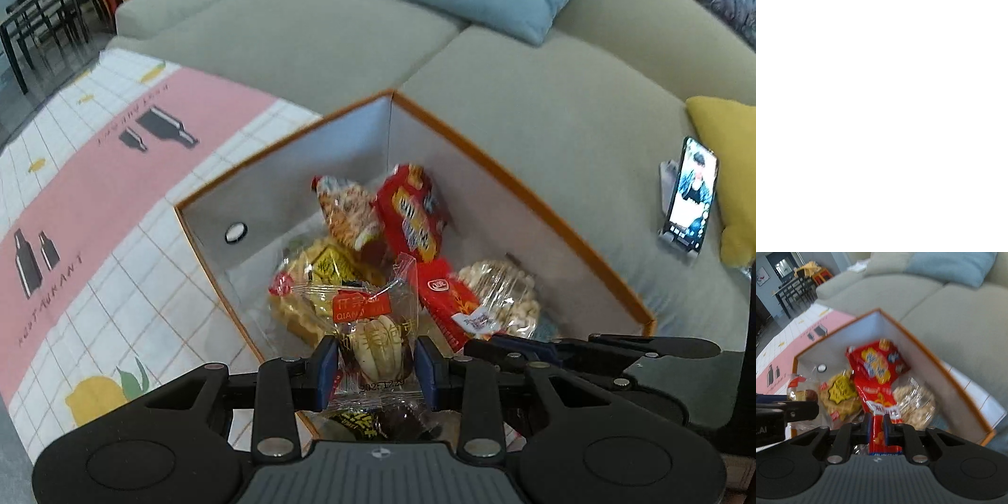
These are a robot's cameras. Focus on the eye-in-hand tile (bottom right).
Estimate how far from the lens the point at 954,298 is. [inches]
Close to 16.4 in.
camera to the point at 957,327 distance pls
[inches]
Its depth is about 13.3 in.
The point at 985,380 — depth, in inches?
9.5 in.
Camera distance of the point at 809,273, in inches?
The depth is 81.0 in.
If I'm looking through this camera, how far away is the point at 925,385, in inches?
Maybe 8.8 in.
